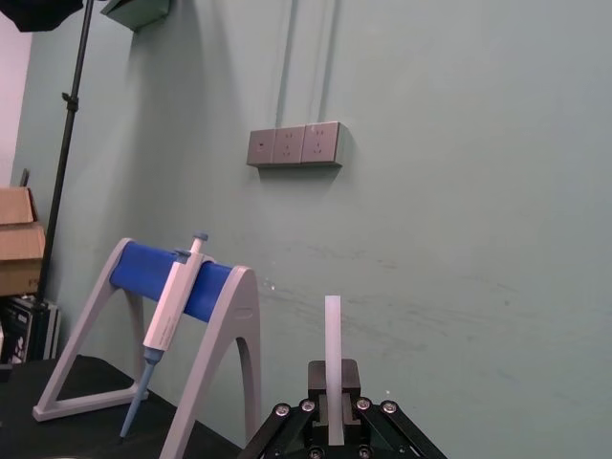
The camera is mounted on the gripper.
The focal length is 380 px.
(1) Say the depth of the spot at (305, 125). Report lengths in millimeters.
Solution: 841 mm
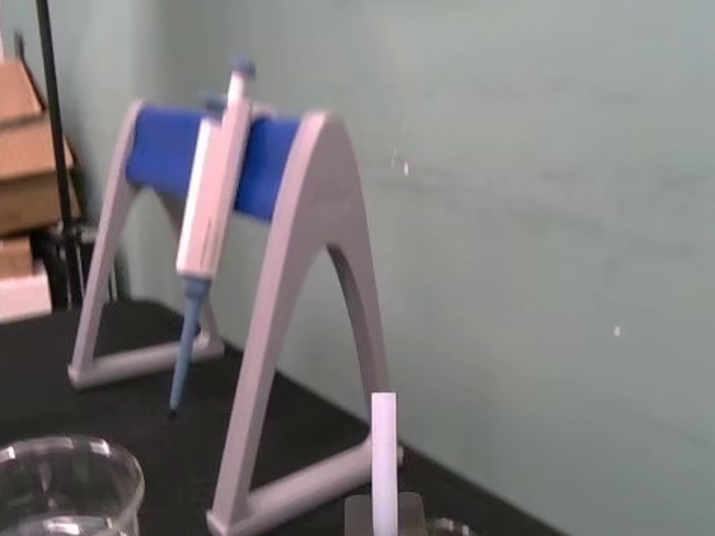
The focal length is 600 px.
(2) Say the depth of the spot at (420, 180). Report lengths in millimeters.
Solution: 810 mm
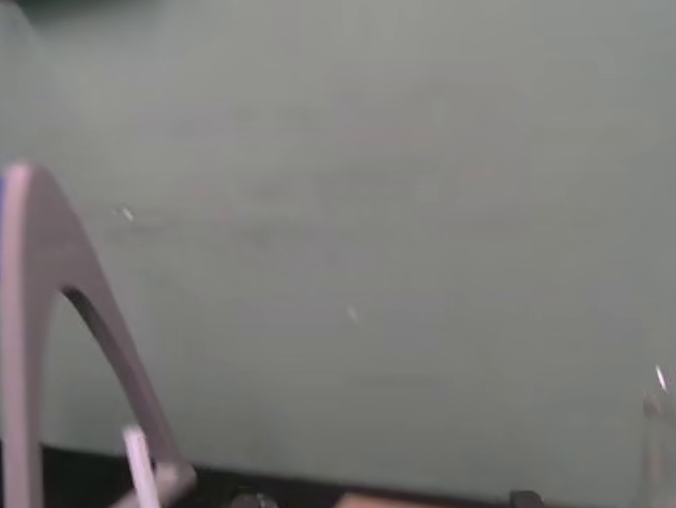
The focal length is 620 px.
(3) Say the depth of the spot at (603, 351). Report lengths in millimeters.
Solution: 630 mm
